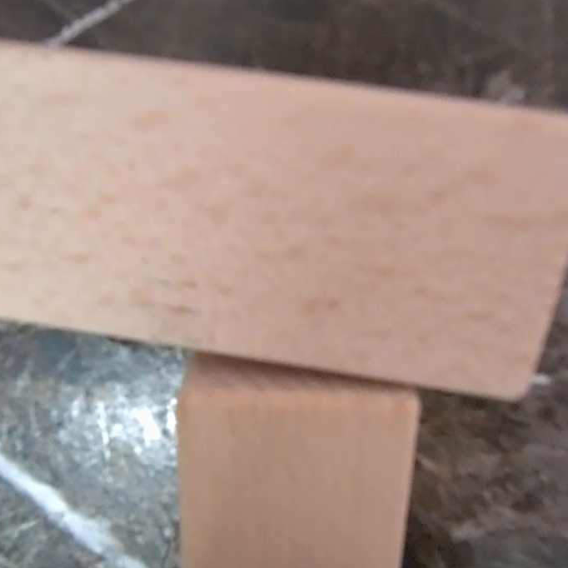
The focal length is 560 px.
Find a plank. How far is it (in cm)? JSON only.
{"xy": [274, 217], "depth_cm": 6.1}
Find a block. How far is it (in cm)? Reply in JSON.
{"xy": [296, 446], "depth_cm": 6.8}
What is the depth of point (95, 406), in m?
0.089
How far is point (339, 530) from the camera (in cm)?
7.1
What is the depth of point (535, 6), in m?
0.063
